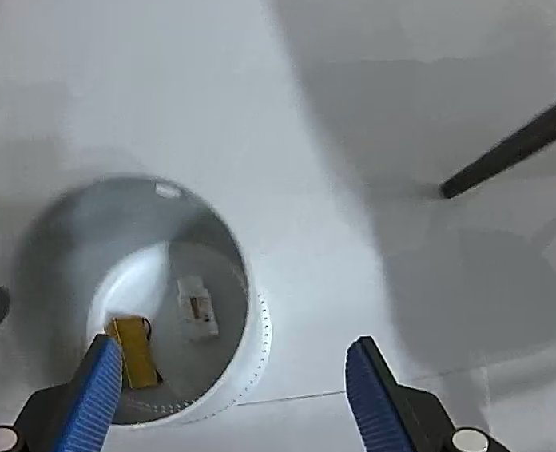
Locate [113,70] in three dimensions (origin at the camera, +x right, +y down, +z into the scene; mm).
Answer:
(-271, -260, 754)

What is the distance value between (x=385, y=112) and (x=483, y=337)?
0.36 m

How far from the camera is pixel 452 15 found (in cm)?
80.5

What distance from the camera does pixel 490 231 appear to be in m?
0.67

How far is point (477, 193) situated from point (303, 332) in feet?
1.08

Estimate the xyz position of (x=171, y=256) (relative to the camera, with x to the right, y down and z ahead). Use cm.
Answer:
(-13.5, 3.9, 61.0)

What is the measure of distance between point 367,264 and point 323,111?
0.24 metres

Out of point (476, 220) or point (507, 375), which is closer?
point (507, 375)

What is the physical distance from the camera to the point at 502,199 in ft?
2.25

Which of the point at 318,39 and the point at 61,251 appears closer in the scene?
the point at 61,251

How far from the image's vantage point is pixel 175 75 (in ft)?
2.46

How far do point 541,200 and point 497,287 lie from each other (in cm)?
16.6

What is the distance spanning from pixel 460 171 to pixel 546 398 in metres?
0.35

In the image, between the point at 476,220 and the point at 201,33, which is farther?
the point at 201,33

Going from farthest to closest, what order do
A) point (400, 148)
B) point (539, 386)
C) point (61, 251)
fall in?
point (400, 148)
point (539, 386)
point (61, 251)

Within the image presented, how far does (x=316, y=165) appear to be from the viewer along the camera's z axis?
698 millimetres

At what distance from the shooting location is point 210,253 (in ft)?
2.00

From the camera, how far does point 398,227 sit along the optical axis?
2.194ft

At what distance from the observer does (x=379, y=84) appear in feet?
2.45

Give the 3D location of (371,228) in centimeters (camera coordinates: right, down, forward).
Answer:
(12.9, 0.4, 66.7)

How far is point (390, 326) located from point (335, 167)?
23.6 centimetres

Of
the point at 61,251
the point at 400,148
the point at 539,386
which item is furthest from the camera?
the point at 400,148

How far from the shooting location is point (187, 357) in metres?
0.58
